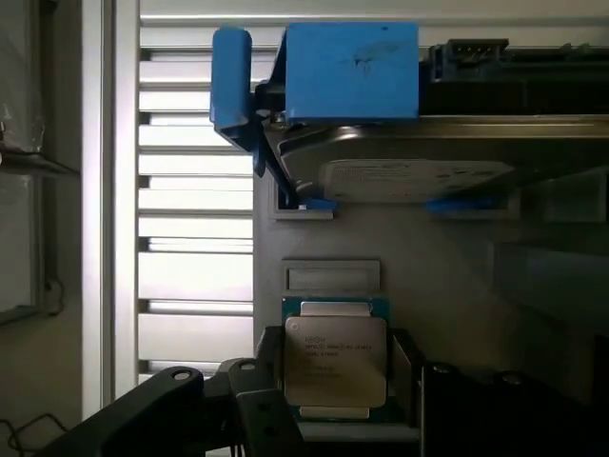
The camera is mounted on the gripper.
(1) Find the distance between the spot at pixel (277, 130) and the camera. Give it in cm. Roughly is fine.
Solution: 9
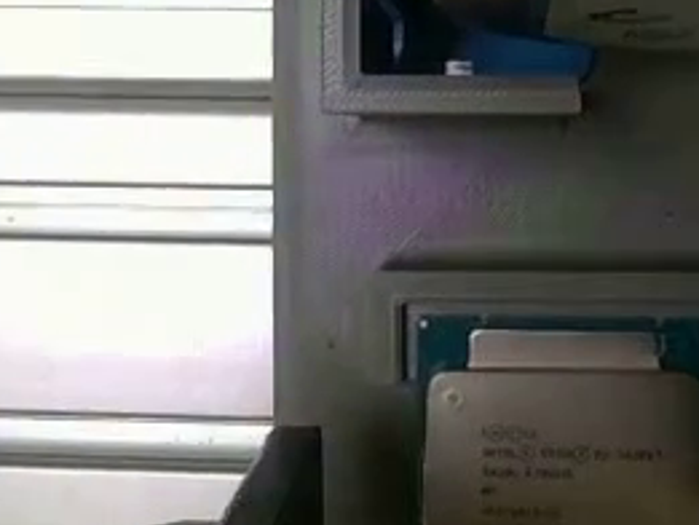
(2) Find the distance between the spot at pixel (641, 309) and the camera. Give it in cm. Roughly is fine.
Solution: 16
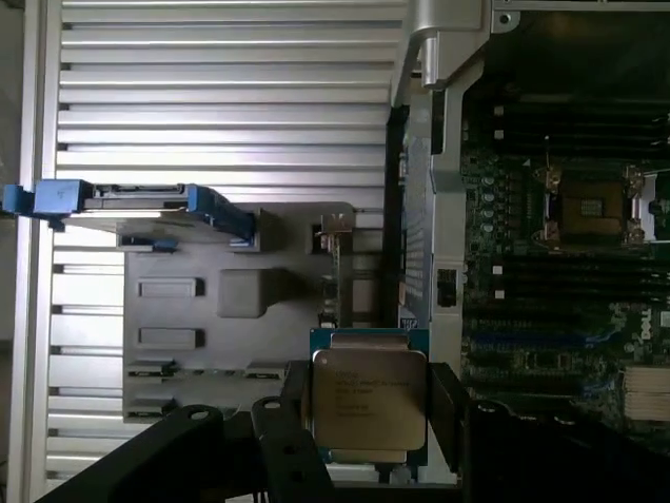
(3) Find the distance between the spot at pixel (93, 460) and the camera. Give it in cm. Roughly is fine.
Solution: 39
